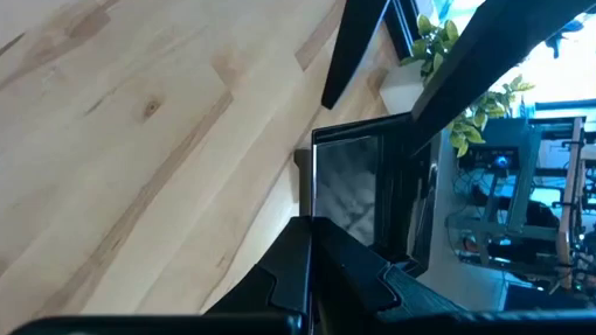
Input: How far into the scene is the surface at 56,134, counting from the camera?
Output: 228 mm
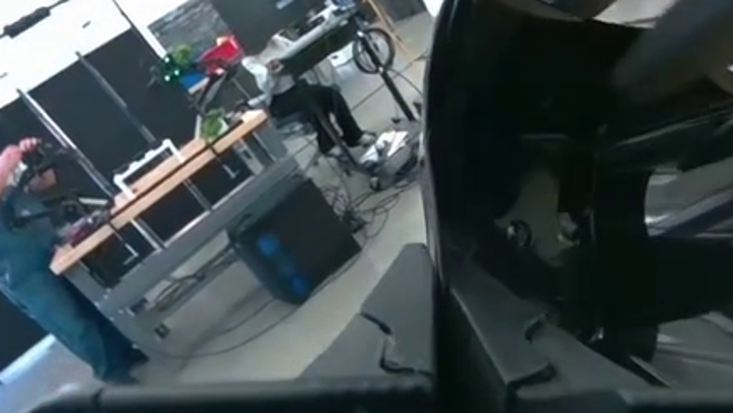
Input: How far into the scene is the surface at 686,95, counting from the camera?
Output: 122 mm
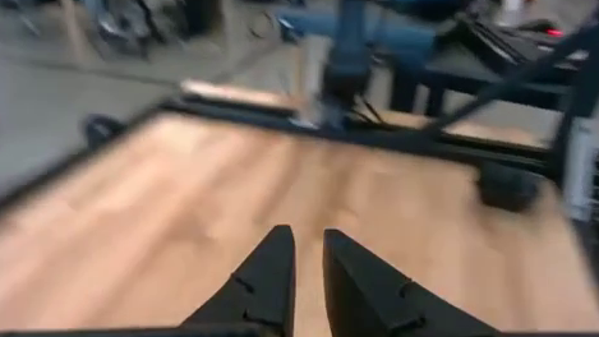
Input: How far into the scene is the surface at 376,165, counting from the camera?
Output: 693 mm
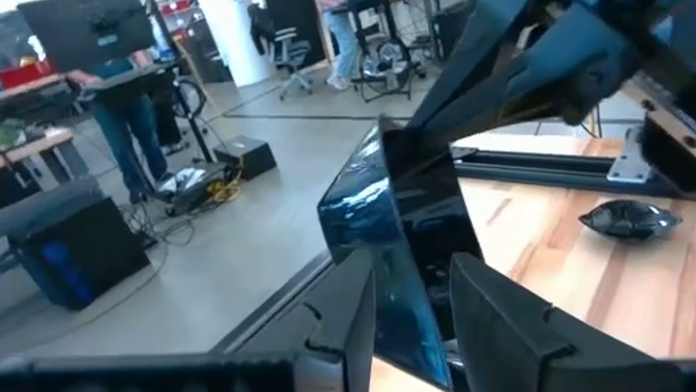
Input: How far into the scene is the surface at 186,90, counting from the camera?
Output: 3503 mm
